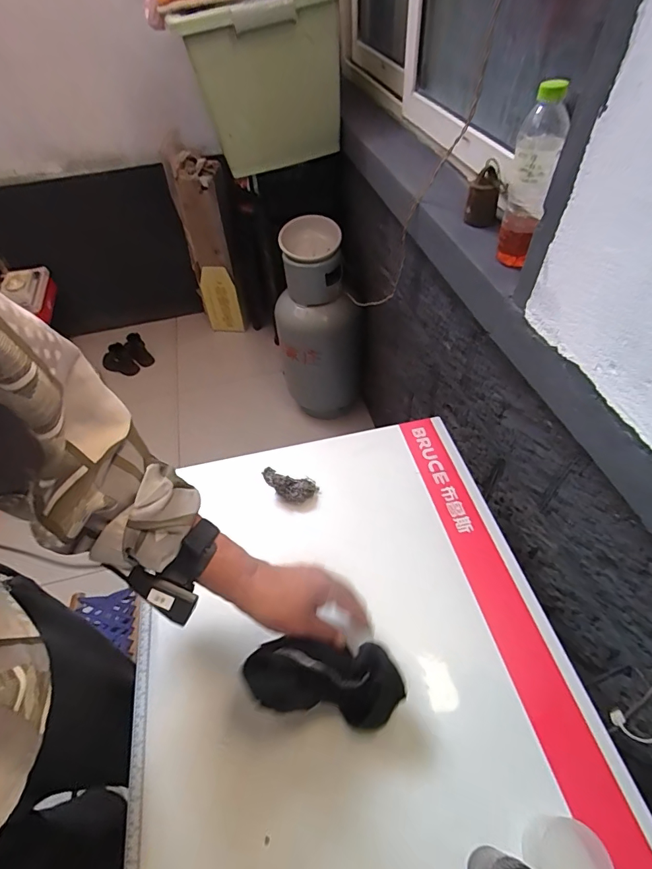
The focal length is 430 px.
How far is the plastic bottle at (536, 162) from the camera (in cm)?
60.1
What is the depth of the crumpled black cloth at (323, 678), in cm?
45.1
